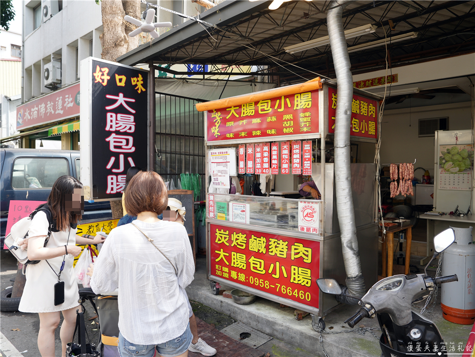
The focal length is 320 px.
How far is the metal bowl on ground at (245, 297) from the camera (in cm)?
441.4
